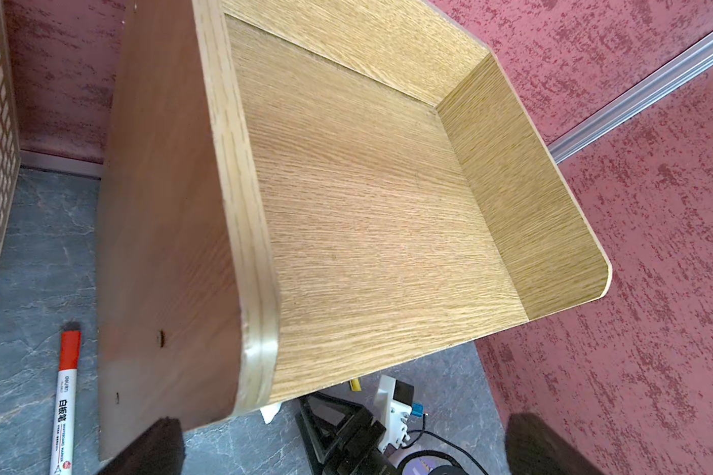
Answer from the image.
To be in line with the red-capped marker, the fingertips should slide two hundred sixty-seven millimetres left.
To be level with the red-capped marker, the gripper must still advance one hundred thirty-two millimetres.
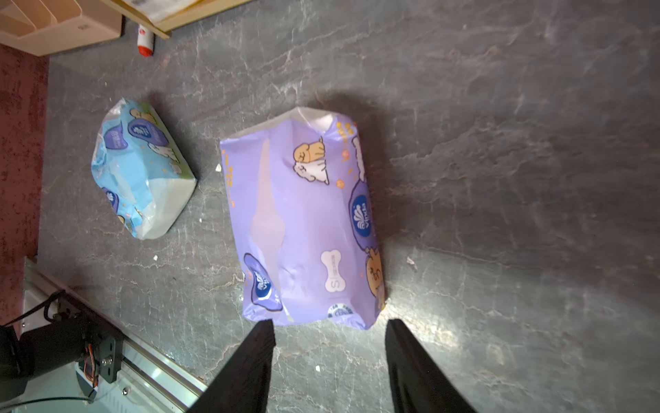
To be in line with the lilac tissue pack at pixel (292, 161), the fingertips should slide twenty-two millimetres left.
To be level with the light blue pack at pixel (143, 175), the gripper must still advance one hundred sixty-five millimetres.
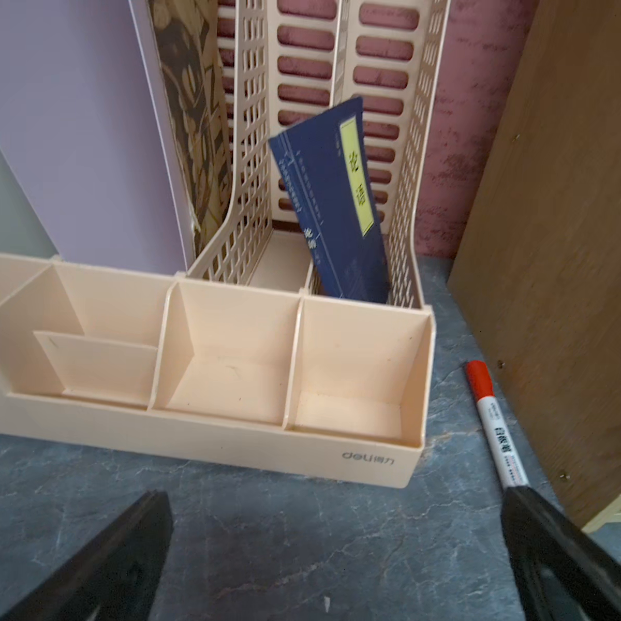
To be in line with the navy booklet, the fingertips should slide thirteen millimetres left.
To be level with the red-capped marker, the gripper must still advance ninety-eight millimetres.
